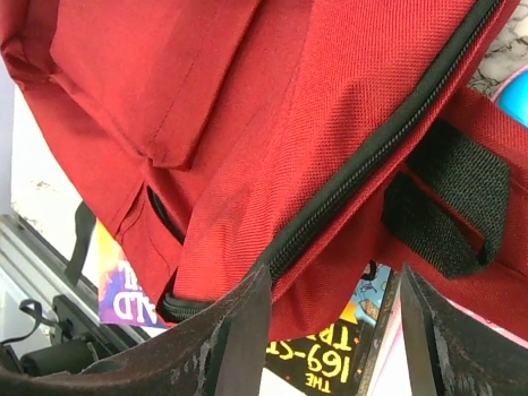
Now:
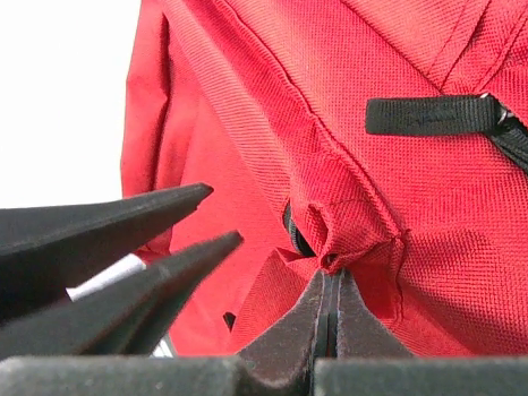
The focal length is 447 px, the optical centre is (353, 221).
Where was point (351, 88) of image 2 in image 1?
out of view
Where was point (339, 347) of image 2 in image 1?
on the gripper
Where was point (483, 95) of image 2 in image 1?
out of view
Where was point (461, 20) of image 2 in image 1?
out of view
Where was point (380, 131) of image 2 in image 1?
out of view
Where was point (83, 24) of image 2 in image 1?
out of view
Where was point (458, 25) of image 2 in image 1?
out of view
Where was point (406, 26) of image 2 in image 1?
out of view
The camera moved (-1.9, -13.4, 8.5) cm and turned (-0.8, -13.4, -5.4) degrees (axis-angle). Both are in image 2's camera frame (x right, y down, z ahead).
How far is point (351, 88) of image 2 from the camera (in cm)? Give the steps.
Same point in image 1: out of view, so can't triangulate
Estimated depth ≈ 16.2 cm
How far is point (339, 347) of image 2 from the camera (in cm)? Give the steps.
Same point in image 1: it moves with the camera, so can't triangulate
Estimated depth ≈ 8.3 cm
